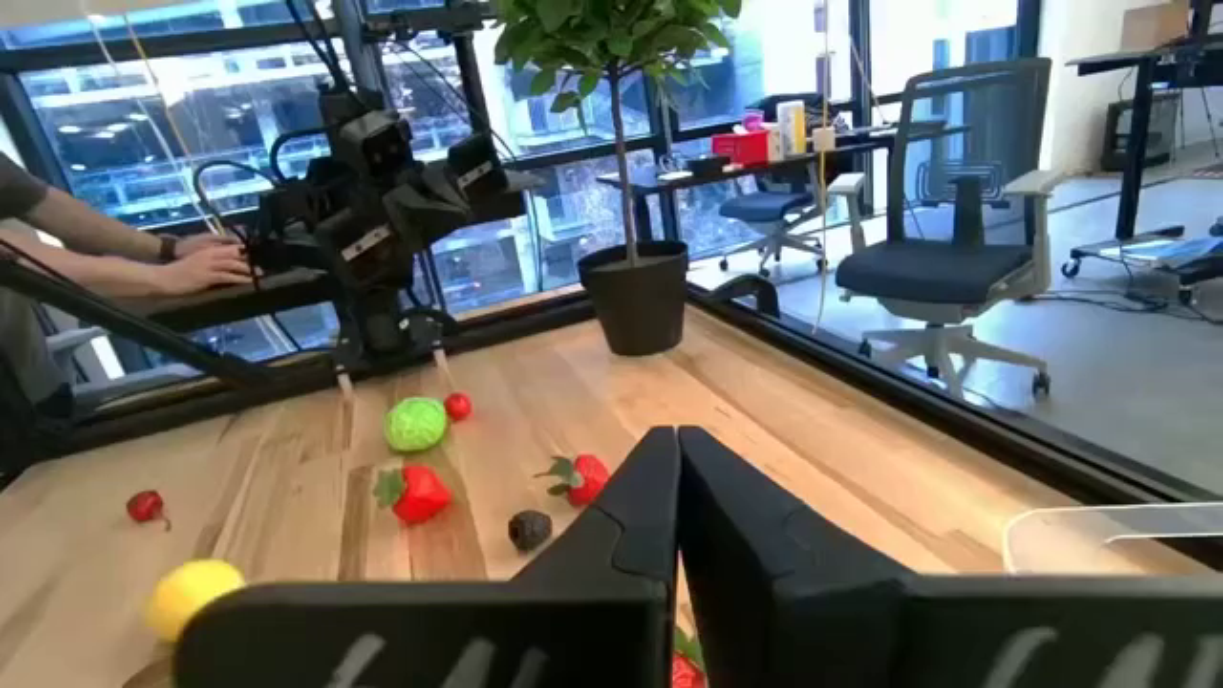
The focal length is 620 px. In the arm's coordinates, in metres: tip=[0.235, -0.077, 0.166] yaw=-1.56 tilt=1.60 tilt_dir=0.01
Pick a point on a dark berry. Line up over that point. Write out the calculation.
Dark berry: at (528, 524)
Where the gripper would land: below the image
Offset right in the image ≈ -0.091 m
Offset up in the image ≈ 0.227 m
Image right, in the arm's axes = (cos(yaw), sin(yaw)) = (cos(-1.56), sin(-1.56)) = (0.011, -1.000)
Image up, in the arm's axes = (-sin(yaw), cos(yaw)) = (1.000, 0.011)
Move = offset right * image right + offset up * image up = -0.091 * (0.011, -1.000) + 0.227 * (1.000, 0.011) = (0.226, 0.093) m
New position = tip + move = (0.235, -0.077) + (0.226, 0.093) = (0.461, 0.016) m
Distance to move = sqrt(0.226^2 + 0.093^2) = 0.244 m
Lined up before the move (within 0.02 m)? 0.244 >= 0.02, so no
